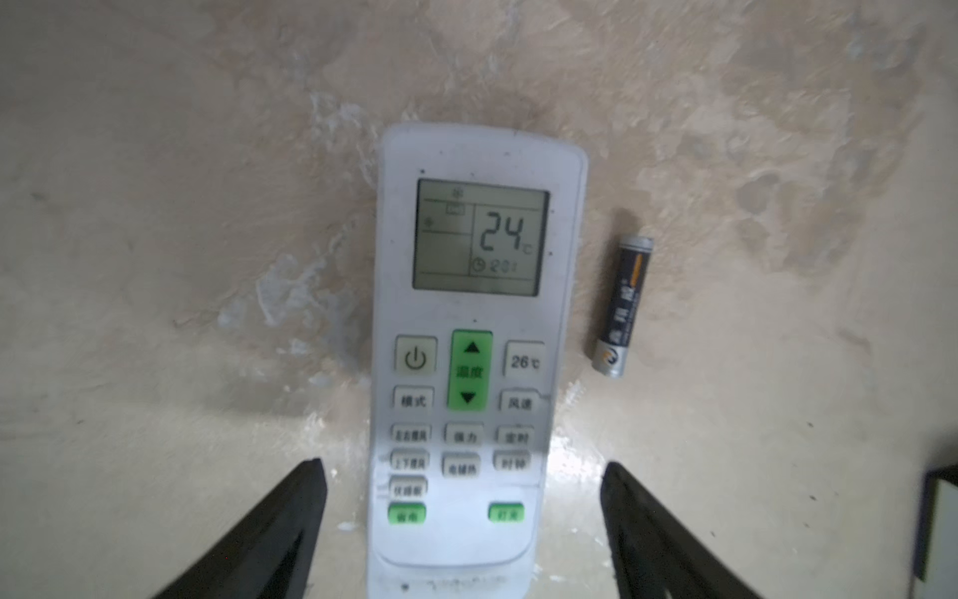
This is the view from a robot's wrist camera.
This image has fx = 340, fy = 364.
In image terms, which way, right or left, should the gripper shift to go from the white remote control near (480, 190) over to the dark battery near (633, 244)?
Right.
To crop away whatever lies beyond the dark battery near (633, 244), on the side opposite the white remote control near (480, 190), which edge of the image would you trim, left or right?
Right.
